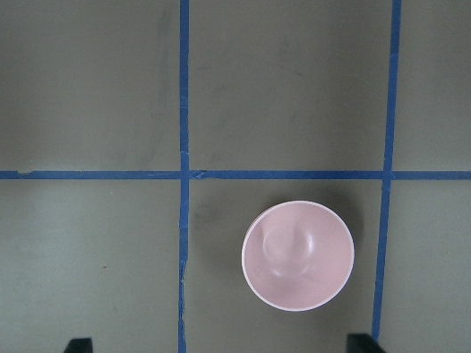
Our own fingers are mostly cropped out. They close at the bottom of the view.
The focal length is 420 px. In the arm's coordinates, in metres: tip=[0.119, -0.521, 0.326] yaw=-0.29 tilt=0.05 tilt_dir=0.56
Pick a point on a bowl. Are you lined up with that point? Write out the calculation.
Bowl: pixel (298, 244)
Spot straight below the gripper: (190, 226)
Offset right in the picture ≈ 0.128 m
Offset up in the picture ≈ -0.024 m
Picture right, in the arm's axes = (cos(yaw), sin(yaw)) = (cos(-0.29), sin(-0.29)) = (0.958, -0.286)
Picture up, in the arm's axes = (-sin(yaw), cos(yaw)) = (0.286, 0.958)
Move = offset right × picture right + offset up × picture up = 0.128 × (0.958, -0.286) + (-0.024) × (0.286, 0.958) = (0.116, -0.060) m
Goal = tip + move = (0.119, -0.521) + (0.116, -0.060) = (0.235, -0.581) m
Distance to move = √(0.116² + (-0.060)²) = 0.131 m
Lined up (within 0.02 m)? 0.131 ≥ 0.02, so no
